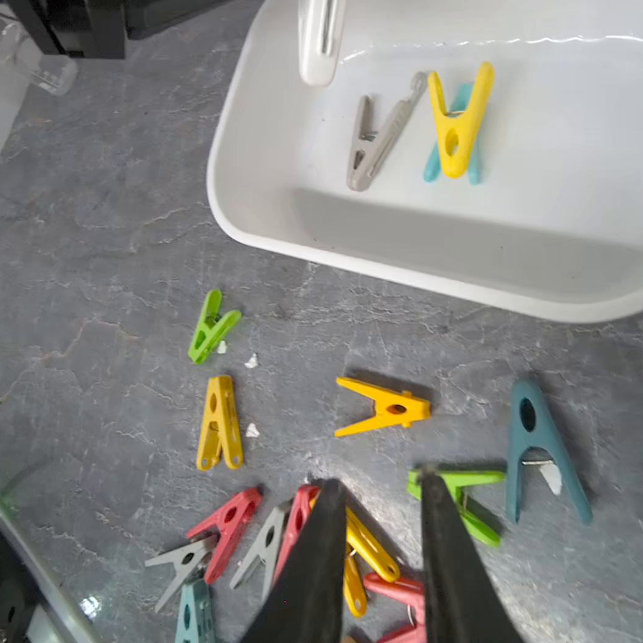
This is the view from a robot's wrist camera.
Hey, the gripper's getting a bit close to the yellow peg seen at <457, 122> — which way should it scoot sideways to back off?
left
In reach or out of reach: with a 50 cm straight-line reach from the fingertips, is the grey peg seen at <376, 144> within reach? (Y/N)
Y
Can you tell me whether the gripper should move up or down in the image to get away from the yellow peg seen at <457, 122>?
down
